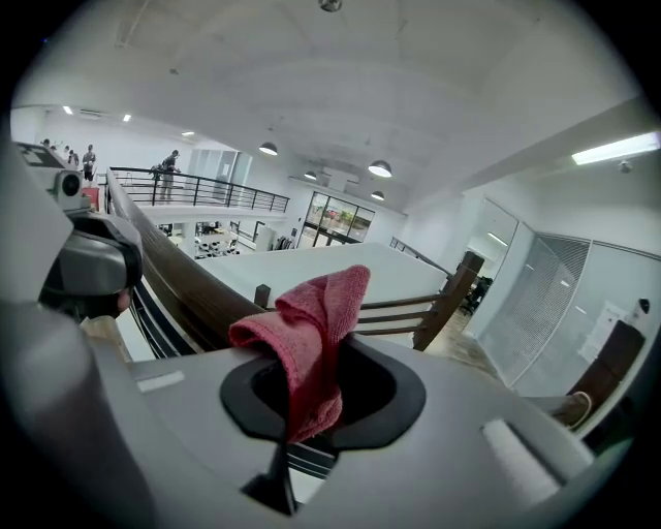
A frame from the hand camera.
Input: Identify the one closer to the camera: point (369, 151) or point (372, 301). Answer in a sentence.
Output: Point (372, 301) is nearer.
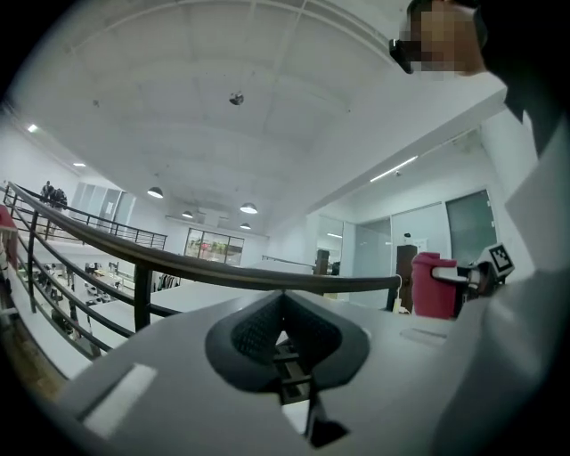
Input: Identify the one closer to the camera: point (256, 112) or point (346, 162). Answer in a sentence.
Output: Point (346, 162) is nearer.
